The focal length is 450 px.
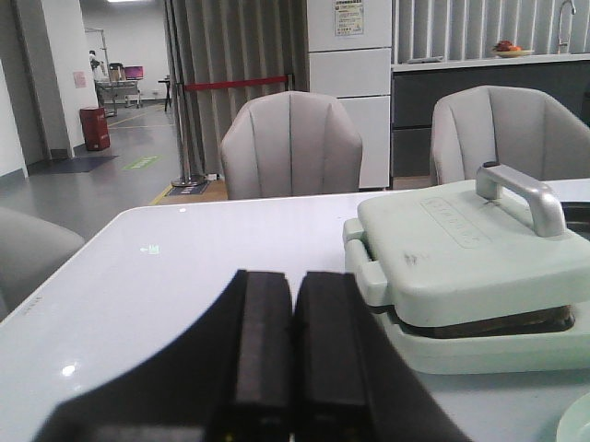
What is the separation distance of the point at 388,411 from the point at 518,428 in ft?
1.112

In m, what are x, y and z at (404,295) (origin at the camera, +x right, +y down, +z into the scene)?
(0.085, 0.074, 0.354)

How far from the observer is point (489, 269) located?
0.355 meters

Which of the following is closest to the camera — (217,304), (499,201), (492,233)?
(217,304)

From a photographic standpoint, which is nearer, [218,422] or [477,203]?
[218,422]

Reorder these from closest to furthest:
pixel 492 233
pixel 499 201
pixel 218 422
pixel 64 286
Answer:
1. pixel 218 422
2. pixel 492 233
3. pixel 499 201
4. pixel 64 286

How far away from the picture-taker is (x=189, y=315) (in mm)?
522

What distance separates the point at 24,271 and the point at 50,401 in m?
0.367

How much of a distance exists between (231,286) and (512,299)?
11.82 inches

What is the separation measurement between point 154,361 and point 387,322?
1.108ft

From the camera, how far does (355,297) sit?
0.101 metres

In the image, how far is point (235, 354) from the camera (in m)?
0.079

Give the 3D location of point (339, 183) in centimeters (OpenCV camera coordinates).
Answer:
(15.1, -5.8, 155.2)

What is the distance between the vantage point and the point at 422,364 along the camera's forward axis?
35.7 cm

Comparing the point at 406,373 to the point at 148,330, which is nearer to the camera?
the point at 406,373

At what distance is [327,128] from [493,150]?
537 millimetres

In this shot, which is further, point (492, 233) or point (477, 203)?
point (477, 203)

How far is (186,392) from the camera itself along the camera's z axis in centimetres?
6.5

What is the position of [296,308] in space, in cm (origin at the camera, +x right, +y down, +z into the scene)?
(0.0, 2.5, 10.2)

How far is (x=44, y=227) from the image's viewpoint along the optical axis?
28.97 inches

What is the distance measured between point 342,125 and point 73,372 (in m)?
1.237

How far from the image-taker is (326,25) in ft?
10.249

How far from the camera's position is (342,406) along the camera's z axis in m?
0.069
